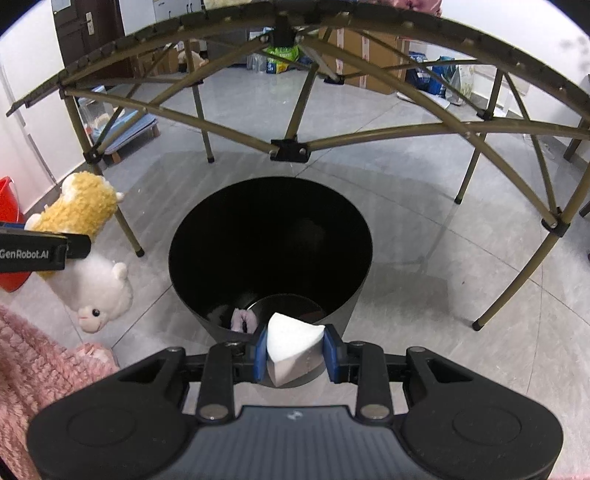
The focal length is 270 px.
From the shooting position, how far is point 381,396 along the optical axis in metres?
0.063

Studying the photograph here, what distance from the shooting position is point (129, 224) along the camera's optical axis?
0.711 m

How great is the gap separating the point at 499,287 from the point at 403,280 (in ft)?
0.914

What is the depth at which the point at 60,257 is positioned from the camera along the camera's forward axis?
113 millimetres

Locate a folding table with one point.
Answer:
(368, 33)

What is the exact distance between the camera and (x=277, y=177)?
347 millimetres

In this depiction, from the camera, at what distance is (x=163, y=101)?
29.3 centimetres

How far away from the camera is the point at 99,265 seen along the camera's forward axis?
0.174m

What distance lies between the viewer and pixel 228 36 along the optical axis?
1617 millimetres

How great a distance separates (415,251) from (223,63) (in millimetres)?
572

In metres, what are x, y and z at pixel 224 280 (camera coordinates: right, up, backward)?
(-0.114, -0.022, -0.428)

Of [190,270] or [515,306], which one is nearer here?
[190,270]

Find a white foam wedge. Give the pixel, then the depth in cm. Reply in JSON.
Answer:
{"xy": [291, 347], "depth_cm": 13.0}

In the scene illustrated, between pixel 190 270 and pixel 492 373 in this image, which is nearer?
pixel 190 270

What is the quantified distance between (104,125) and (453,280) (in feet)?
4.583

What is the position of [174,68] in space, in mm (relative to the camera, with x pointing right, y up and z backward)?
(-1230, 1996, -2022)

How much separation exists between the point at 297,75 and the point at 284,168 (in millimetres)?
1265

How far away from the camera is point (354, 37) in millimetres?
1161

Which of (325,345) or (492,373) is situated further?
(492,373)

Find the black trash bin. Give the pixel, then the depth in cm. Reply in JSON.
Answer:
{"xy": [271, 254], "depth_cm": 45.4}
